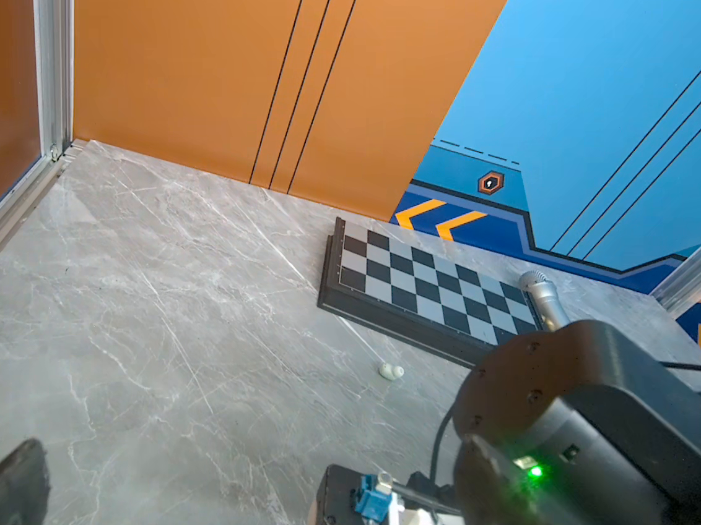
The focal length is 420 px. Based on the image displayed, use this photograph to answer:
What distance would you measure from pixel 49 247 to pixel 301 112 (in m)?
0.425

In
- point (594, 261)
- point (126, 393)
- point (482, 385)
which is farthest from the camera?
point (594, 261)

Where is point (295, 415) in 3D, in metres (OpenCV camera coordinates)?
(-0.061, 0.147, 0.441)

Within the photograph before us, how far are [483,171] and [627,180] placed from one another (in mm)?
246

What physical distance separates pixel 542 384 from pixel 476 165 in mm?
648

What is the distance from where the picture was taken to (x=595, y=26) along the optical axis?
66.8 centimetres

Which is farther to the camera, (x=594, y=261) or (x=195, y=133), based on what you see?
(x=594, y=261)

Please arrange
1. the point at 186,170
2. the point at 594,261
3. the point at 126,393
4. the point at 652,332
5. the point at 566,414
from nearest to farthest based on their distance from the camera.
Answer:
the point at 566,414
the point at 126,393
the point at 186,170
the point at 652,332
the point at 594,261

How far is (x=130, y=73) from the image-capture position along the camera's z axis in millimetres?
581

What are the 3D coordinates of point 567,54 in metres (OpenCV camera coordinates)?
(0.308, -0.292, 0.686)

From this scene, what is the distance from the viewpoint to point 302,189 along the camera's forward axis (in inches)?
29.99

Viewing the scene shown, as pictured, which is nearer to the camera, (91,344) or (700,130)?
(91,344)

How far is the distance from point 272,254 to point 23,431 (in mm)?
361

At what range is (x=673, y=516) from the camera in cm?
18.0

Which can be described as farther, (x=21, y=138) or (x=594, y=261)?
(x=594, y=261)

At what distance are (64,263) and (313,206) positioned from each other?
1.352 ft

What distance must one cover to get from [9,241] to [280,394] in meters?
0.362

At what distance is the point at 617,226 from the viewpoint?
0.909 metres

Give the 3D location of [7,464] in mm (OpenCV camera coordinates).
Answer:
(-67, 37, 71)

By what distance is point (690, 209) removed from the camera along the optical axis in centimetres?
90.3

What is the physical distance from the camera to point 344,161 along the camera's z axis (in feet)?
2.422

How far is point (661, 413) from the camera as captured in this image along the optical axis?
16.8 cm

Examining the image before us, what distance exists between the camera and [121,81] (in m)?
0.586
